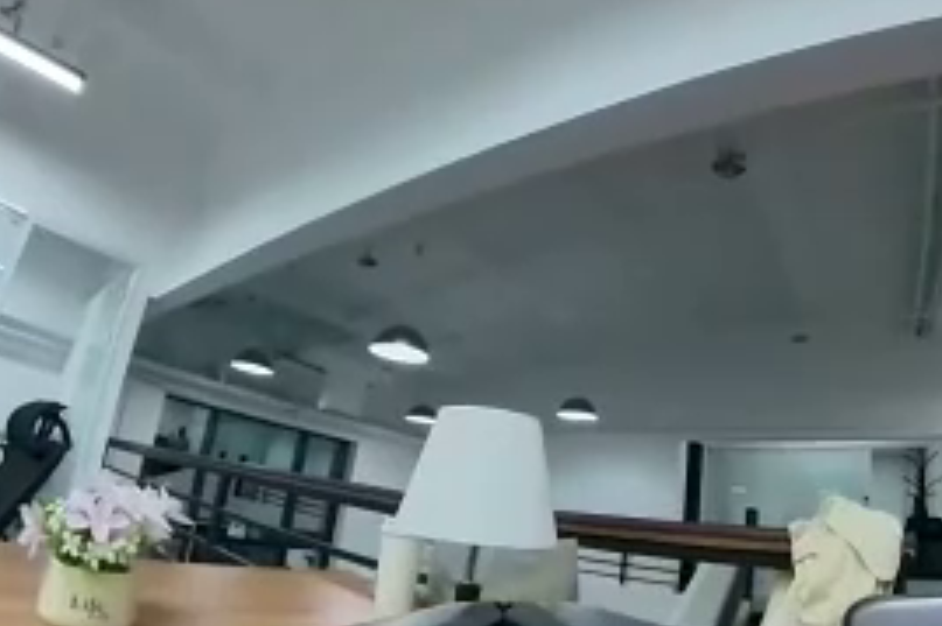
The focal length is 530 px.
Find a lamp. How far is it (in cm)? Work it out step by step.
Location: (478, 487)
Edge pixels: (415, 471), (555, 535)
Span in the image = √((555 − 415)² + (535 − 471)²) = 154 px
Real span ≈ 19.1 cm
Depth = focal length × real span ÷ span in the image = 530 × 19.1 ÷ 154 = 65.7 cm
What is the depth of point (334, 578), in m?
1.16
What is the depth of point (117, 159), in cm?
338.3
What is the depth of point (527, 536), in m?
0.60
